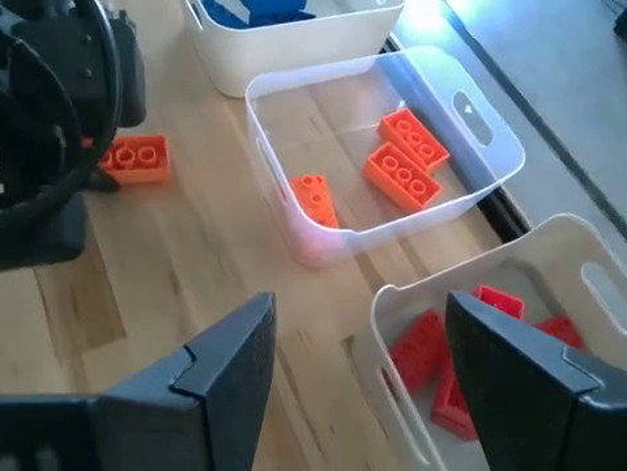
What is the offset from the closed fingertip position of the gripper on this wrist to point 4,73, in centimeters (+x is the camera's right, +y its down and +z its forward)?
(-15.2, -9.1, 8.4)

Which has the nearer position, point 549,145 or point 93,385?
point 93,385

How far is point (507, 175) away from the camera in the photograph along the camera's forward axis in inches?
13.59

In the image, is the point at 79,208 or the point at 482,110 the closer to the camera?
the point at 79,208

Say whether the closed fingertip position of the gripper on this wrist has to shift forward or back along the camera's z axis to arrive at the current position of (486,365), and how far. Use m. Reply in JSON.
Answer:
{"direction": "back", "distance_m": 0.026}

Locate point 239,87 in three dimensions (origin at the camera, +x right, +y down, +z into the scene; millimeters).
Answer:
(-68, -138, 397)

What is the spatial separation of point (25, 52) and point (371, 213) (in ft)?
0.87

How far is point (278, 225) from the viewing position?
35.5cm

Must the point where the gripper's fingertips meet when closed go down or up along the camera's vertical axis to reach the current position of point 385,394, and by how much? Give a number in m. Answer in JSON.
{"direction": "down", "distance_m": 0.084}

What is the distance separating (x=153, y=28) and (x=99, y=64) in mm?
259

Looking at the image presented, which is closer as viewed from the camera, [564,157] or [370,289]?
[370,289]

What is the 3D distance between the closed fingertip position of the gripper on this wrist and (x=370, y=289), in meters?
0.24

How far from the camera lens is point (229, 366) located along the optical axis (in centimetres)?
6.9

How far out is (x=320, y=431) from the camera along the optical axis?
28.8 cm

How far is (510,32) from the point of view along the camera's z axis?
2.12 m

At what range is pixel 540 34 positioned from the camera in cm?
215.9

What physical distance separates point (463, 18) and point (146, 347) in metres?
2.32

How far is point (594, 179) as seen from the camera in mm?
1729

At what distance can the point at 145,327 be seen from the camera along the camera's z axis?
0.978 feet

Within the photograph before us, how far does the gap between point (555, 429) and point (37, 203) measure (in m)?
0.20

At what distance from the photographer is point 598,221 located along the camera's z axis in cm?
162.4

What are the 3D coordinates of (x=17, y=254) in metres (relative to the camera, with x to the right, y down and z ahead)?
(-0.157, 0.010, 0.228)

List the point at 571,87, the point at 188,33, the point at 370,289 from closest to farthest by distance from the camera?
the point at 370,289 < the point at 188,33 < the point at 571,87

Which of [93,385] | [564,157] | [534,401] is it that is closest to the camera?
[534,401]

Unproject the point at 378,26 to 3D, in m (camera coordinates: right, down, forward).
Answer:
(0.063, -0.202, 0.407)

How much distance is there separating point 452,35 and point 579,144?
779mm

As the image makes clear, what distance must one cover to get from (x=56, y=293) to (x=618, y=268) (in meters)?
0.40
